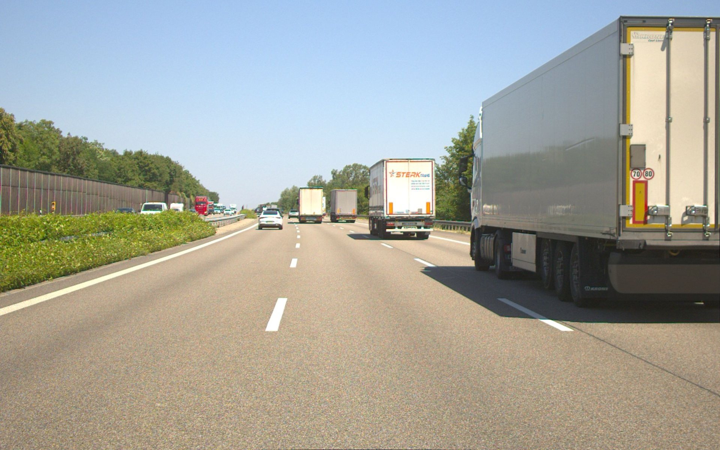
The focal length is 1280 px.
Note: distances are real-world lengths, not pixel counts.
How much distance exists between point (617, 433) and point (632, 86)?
8599 millimetres

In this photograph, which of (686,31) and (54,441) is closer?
(54,441)

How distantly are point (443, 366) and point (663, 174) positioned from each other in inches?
180

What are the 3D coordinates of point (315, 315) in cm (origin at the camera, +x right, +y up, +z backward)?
(-61, -137, -1871)

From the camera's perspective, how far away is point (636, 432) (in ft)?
29.3

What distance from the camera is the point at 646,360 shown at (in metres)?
13.4

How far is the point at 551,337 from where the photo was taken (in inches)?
609

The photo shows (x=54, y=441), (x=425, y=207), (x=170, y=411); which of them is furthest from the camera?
(x=425, y=207)

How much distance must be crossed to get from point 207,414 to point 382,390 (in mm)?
1837

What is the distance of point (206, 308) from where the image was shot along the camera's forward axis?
64.3 feet

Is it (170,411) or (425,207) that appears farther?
(425,207)

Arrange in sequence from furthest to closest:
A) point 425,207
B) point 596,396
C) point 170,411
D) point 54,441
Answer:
point 425,207 → point 596,396 → point 170,411 → point 54,441

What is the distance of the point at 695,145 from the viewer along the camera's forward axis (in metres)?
15.6

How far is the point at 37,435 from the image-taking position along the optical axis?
867 centimetres

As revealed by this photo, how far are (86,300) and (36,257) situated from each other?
19.1 ft

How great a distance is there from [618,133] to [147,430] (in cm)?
1009

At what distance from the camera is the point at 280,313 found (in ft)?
62.3

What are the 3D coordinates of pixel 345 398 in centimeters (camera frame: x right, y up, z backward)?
(-10, -145, -1055)

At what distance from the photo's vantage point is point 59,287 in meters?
25.1

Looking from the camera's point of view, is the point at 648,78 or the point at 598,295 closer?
the point at 648,78

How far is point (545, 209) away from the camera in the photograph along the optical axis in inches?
905

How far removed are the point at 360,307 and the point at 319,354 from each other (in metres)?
6.50

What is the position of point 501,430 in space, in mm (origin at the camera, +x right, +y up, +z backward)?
(1010, -1456, -8985)
